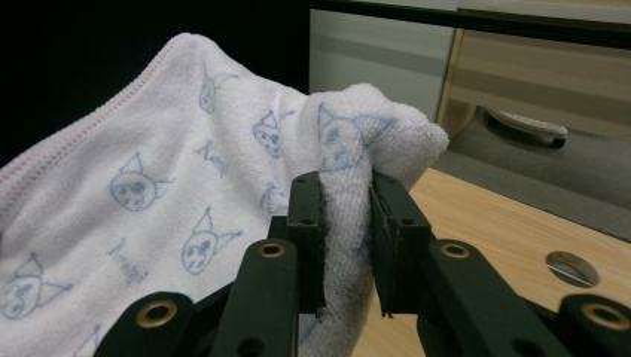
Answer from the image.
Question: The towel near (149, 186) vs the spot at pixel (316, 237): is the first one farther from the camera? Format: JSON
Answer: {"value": true}

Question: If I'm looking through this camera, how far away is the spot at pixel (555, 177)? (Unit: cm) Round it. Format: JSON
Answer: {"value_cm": 141}

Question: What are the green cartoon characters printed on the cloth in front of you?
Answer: The printed characters are blue, not green, and they have pointed ears or horns.

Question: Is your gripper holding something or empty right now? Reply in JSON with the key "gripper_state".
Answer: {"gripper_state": "holding something"}

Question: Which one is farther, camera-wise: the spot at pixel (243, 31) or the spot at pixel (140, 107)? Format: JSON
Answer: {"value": "spot at pixel (243, 31)"}

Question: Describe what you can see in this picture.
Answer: Black gripper jaws are pinching a white cloth with blue cartoon character prints and a pink edge, with a light wood surface with a round hole behind them.

